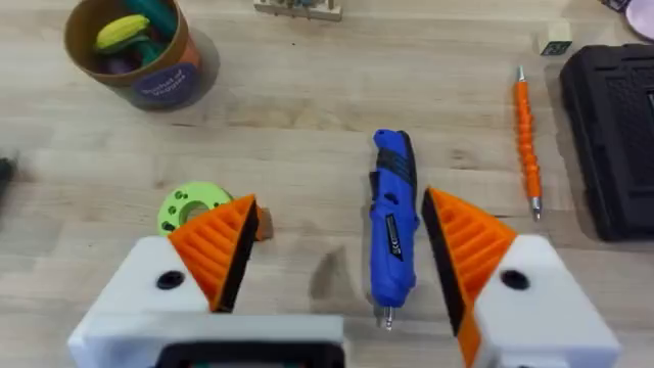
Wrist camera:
Query: how far away is the blue screwdriver located at (x=393, y=180) from the black case located at (x=607, y=73)
Answer in m.
Result: 0.280 m
Query: Give your best guess for how wide the blue screwdriver located at (x=393, y=180) is. Answer in m.
Result: 0.049 m
Query: So how long's the blue screwdriver located at (x=393, y=180)? Answer in m.
Result: 0.200 m
Query: please estimate depth for the blue screwdriver located at (x=393, y=180)
Answer in m.
Result: 0.426 m
